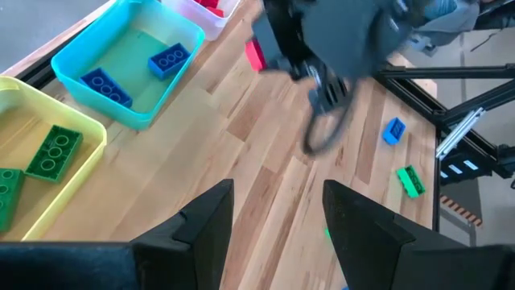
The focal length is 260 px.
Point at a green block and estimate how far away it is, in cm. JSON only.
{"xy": [49, 165], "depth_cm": 30.0}
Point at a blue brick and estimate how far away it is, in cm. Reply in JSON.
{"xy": [97, 80], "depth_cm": 35.3}
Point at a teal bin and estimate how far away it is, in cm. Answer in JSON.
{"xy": [138, 28], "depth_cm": 43.2}
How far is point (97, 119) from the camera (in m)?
0.357
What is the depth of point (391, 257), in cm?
6.4
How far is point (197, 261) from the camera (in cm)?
5.8
